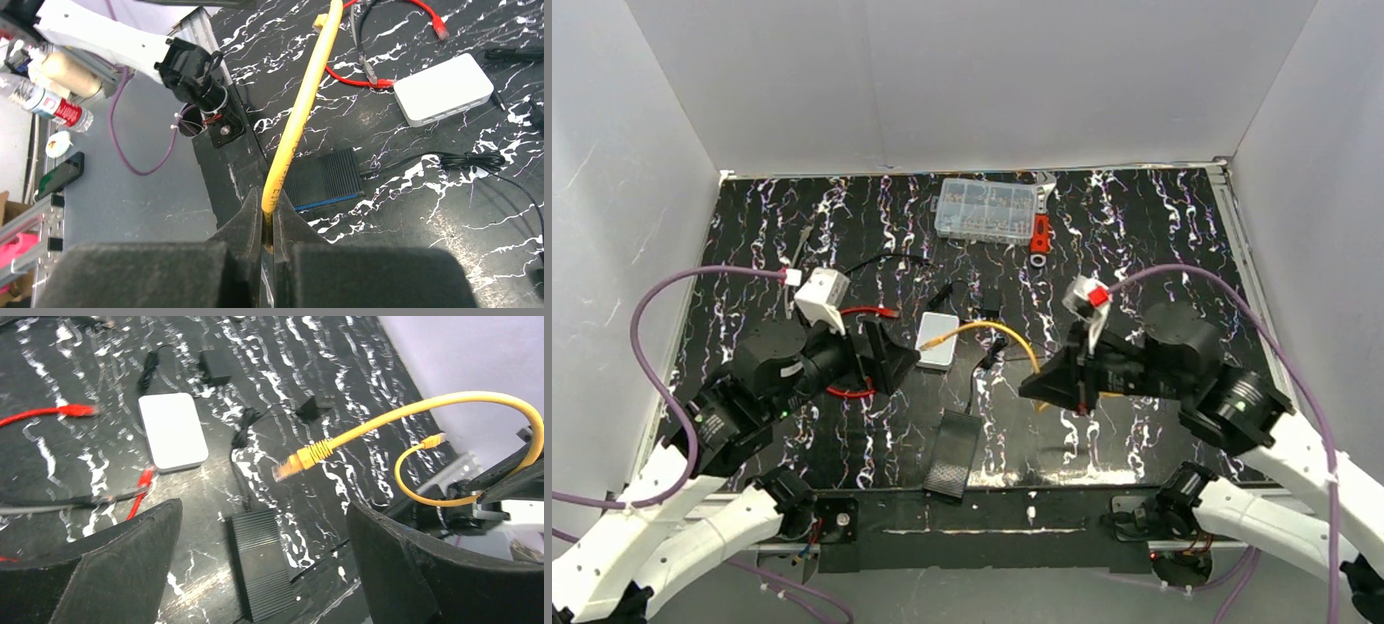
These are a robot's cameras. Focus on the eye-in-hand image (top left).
**Question:** Give an estimate of the distance between the spot at [450, 245] and the flat black switch at pixel [324, 181].
**Answer:** 0.167 meters

**Question:** Give an estimate of the distance between the spot at [38, 152] and the spot at [468, 58].
**Answer:** 2.976 meters

**Question:** Give an estimate of the distance between the spot at [36, 252] and the spot at [313, 91].
**Answer:** 0.763 meters

**Question:** Give an estimate of the distance between the spot at [157, 56] and the spot at [186, 91].
**Answer:** 0.069 meters

**Question:** What's the z-distance of the spot at [450, 245] from the camera?
**Answer:** 0.322 meters

**Question:** Distance from camera: which is greater, the spot at [36, 252] or the spot at [157, 56]?
**Answer:** The spot at [36, 252]

**Question:** Report the depth value at the flat black switch at pixel [324, 181].
**Answer:** 0.389 meters

